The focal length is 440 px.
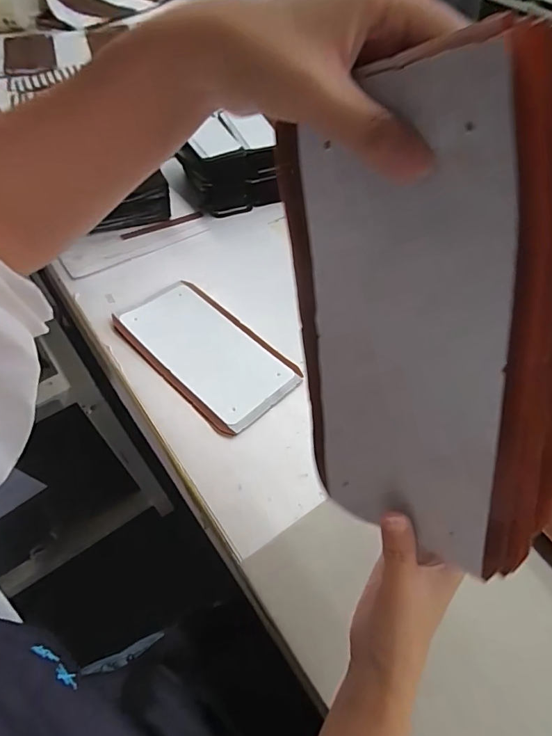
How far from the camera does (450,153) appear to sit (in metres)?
0.176

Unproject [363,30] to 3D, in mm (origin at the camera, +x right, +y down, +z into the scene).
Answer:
(37, -143, 184)

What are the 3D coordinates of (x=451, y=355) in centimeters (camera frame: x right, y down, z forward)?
(8.7, -0.6, 21.1)

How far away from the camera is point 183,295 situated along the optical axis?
64.1 centimetres

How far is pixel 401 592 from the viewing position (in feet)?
0.870

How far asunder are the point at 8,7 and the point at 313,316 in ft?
4.985

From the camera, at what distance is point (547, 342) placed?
18.5 cm

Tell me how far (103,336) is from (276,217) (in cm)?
35.1

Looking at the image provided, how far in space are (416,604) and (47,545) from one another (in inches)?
38.34

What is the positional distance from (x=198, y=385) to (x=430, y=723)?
0.438 m

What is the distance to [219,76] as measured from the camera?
205mm

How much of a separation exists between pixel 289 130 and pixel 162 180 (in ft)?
1.786

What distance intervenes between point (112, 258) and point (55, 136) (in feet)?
1.472

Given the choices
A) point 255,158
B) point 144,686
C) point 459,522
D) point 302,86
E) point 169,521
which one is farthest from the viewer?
point 169,521

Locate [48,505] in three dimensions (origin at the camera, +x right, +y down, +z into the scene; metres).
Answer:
(-0.461, 0.280, 0.921)

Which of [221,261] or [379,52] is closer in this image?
[379,52]

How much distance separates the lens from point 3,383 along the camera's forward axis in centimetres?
30.7

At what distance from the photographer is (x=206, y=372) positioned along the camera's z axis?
555mm

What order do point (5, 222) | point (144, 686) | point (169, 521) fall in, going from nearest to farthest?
point (5, 222) < point (144, 686) < point (169, 521)

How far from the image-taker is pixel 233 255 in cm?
72.5

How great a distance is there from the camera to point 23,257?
0.312 metres

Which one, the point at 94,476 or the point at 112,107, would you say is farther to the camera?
the point at 94,476

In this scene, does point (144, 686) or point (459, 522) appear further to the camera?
point (144, 686)
